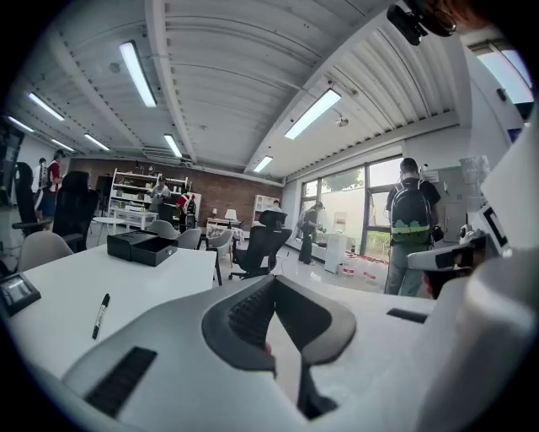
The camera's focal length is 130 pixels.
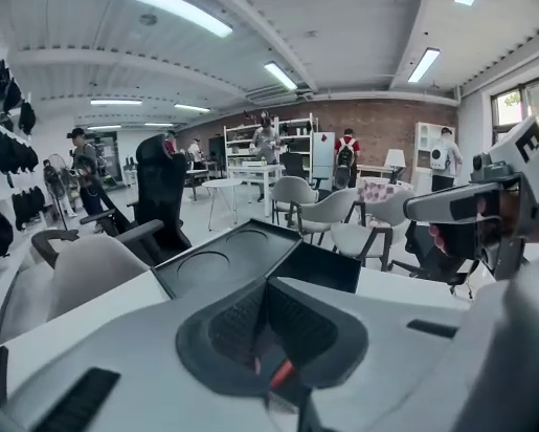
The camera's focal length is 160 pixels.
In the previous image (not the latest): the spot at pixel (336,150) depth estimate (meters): 2.81
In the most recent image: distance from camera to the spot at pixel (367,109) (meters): 3.10
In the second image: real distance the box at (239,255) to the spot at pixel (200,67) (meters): 3.80
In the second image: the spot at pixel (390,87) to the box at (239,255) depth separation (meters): 2.20
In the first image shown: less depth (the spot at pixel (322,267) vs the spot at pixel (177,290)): spot at pixel (177,290)
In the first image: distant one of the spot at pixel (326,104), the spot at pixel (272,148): spot at pixel (272,148)
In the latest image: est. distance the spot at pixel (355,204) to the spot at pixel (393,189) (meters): 0.60
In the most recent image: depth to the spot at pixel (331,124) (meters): 3.64
